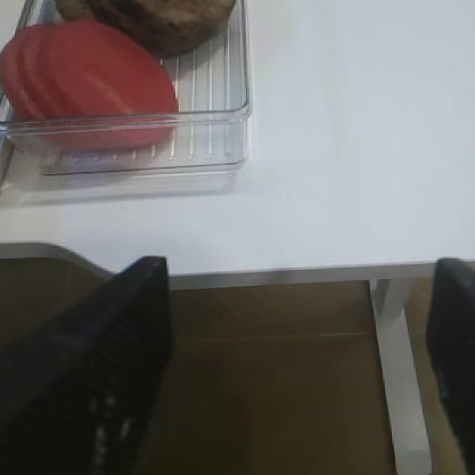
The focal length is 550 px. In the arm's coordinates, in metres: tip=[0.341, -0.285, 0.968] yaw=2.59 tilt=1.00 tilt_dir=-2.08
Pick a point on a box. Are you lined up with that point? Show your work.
Box: pixel (221, 112)
Spot straight below the gripper: (320, 444)
Error right in the picture ≈ -0.053 m
Error up in the picture ≈ 0.164 m
Picture right, in the arm's axes = (cos(yaw), sin(yaw)) = (cos(2.59), sin(2.59)) = (-0.852, 0.524)
Picture up, in the arm's axes = (-sin(yaw), cos(yaw)) = (-0.524, -0.852)
Move = error right · picture right + error up · picture up = -0.053 · (-0.852, 0.524) + 0.164 · (-0.524, -0.852) = (-0.041, -0.167) m
New position = tip + move = (0.341, -0.285) + (-0.041, -0.167) = (0.300, -0.452) m
Length of the move = √((-0.041)² + (-0.167)²) = 0.172 m
Lined up (within 0.02 m)? 0.172 ≥ 0.02, so no
